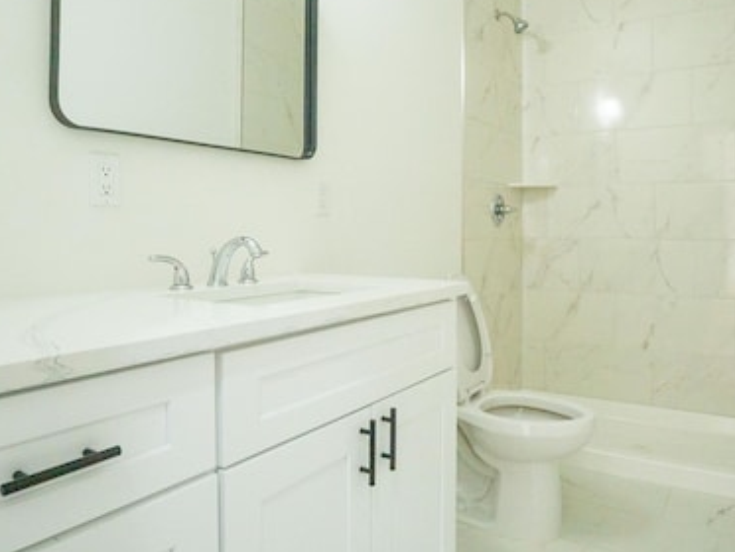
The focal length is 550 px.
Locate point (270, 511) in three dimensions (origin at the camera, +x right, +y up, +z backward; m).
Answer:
(-0.15, -0.36, -0.88)

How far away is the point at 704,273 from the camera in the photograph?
2.57 metres

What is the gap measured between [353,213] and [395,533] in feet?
3.10

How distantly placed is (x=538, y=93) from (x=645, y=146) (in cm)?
62

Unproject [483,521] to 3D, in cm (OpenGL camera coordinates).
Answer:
(41, -84, -197)

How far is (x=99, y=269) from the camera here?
1150mm

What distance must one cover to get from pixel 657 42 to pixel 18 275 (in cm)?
281

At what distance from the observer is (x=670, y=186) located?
260 cm

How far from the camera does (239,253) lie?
1.43 meters

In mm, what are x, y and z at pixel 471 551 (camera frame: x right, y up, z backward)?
(336, -864, -1818)

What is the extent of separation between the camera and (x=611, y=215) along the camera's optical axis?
275 centimetres

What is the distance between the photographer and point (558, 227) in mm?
2888

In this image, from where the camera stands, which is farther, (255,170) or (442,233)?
(442,233)

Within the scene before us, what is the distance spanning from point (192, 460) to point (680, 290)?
2561 mm

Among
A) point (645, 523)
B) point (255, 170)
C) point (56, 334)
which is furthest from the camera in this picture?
point (645, 523)

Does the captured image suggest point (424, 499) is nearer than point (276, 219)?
Yes

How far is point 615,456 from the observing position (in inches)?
92.0

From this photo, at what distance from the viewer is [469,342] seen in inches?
81.4

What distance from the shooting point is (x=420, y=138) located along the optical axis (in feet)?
6.77

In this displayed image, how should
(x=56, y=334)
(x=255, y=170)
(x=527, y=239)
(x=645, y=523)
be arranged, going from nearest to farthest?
(x=56, y=334) < (x=255, y=170) < (x=645, y=523) < (x=527, y=239)

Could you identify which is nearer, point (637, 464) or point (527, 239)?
point (637, 464)

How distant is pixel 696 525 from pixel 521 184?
1610 millimetres

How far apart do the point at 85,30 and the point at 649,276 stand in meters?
2.57
